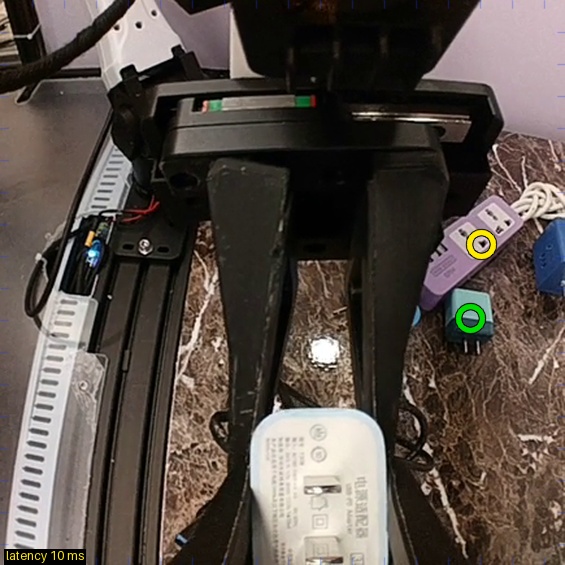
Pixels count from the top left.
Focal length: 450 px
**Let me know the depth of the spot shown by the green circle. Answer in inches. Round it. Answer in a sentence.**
Looking through the camera, the spot shown by the green circle is about 15 in away.

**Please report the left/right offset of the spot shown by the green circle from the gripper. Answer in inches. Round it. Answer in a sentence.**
The side-to-side move that centers the gripper on the spot shown by the green circle is 5 in to the right.

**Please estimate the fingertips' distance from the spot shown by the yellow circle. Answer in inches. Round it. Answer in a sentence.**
The spot shown by the yellow circle sits 15 in from the gripper's fingertips.

